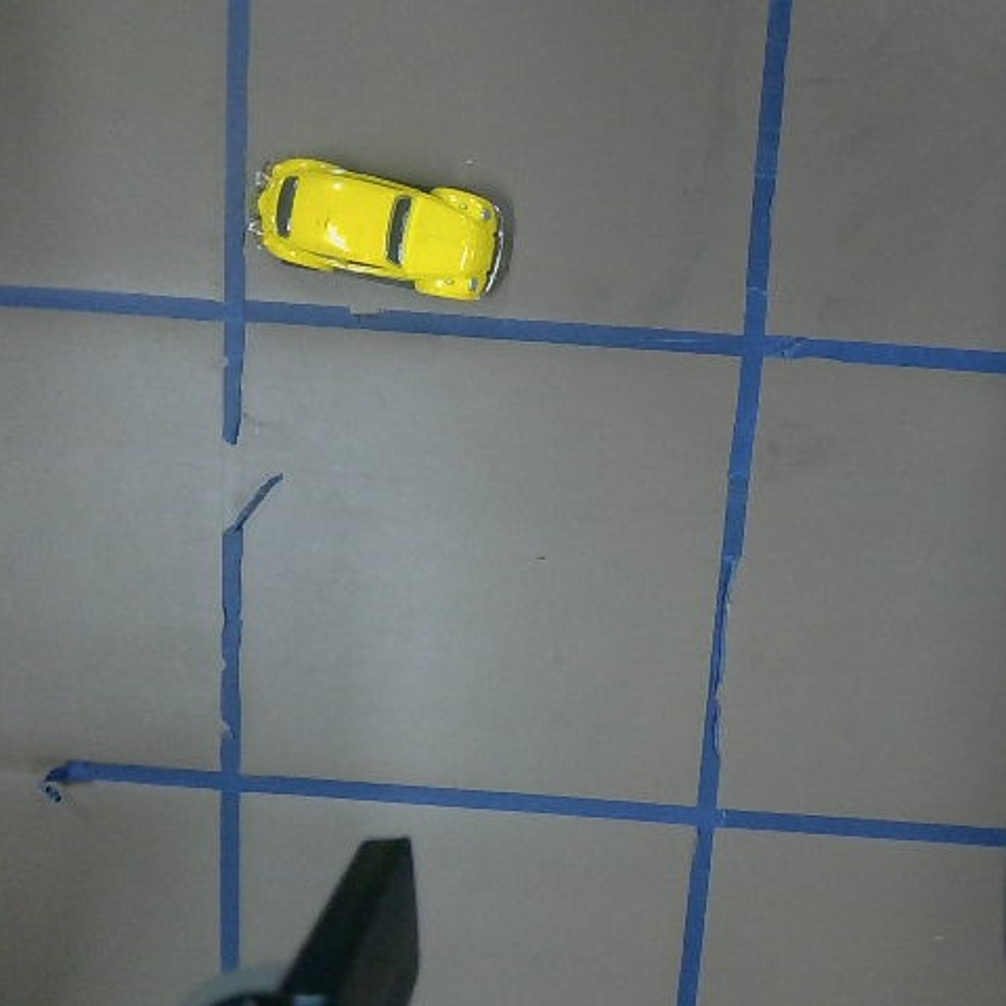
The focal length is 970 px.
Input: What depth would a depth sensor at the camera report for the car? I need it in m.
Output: 0.419 m
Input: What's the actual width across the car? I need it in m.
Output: 0.042 m
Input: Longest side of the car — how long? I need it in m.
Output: 0.111 m
